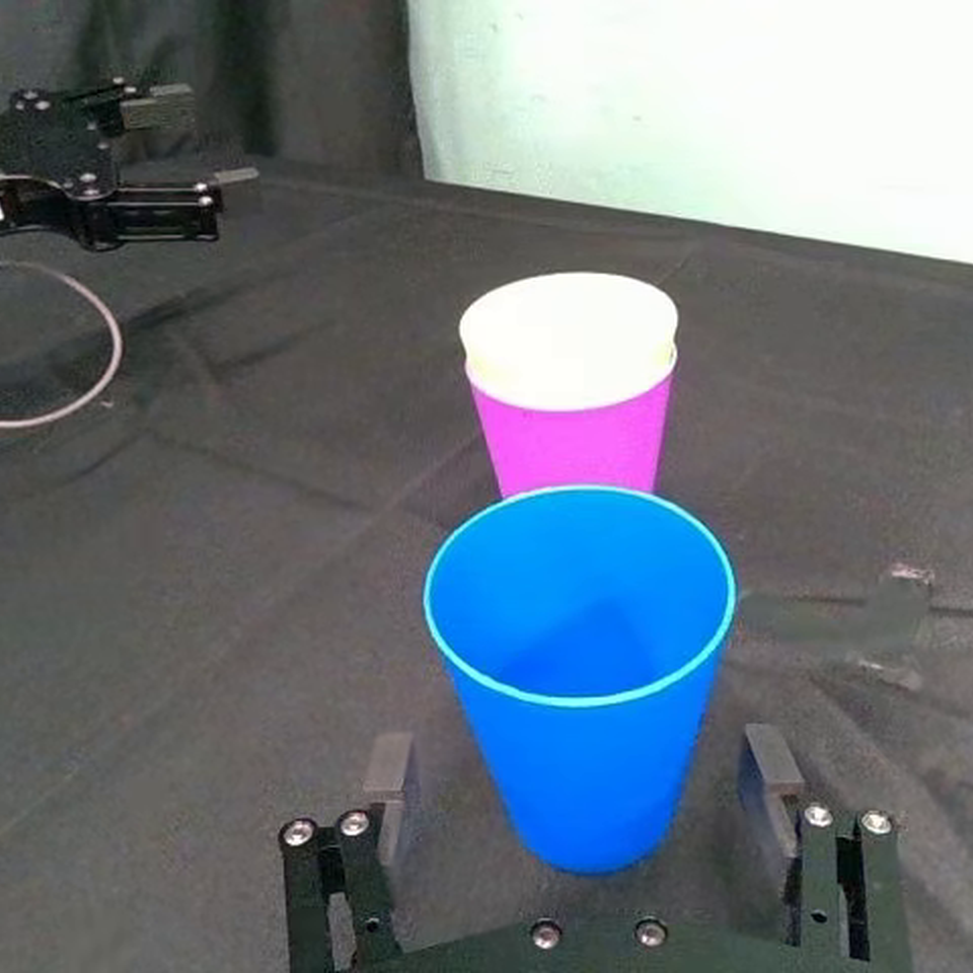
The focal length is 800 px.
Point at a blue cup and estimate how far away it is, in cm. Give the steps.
Position in the image: (580, 603)
Edge pixels: (536, 493), (671, 815)
Apparent size = √((671 - 536)² + (815 - 493)²) = 349 px
Real size ≈ 8.3 cm
Distance from the camera = focal length × real size / apparent size = 800 × 8.3 / 349 = 19.0 cm
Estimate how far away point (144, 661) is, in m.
0.267
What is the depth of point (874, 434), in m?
0.334
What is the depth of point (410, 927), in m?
0.192
